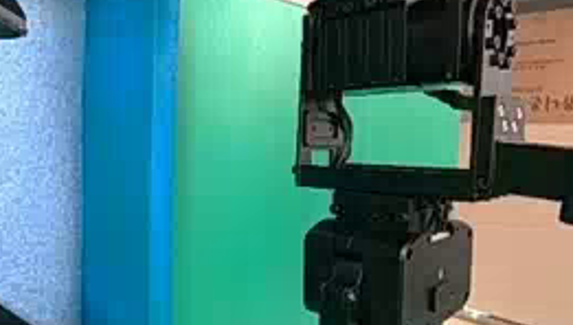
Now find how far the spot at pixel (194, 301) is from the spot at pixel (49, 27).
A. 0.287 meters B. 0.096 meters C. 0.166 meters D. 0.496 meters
A.

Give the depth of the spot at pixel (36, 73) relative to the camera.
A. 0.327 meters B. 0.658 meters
A.

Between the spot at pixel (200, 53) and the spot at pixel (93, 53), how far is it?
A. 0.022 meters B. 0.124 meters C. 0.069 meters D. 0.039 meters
B.

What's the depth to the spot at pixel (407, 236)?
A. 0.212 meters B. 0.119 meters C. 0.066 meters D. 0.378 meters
A.

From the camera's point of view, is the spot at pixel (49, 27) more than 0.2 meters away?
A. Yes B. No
A.

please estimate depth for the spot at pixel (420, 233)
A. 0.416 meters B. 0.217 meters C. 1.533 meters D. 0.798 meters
B.

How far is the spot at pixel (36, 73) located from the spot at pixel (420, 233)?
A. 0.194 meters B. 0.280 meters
B.

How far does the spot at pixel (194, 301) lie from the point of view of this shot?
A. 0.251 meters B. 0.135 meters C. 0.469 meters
C.

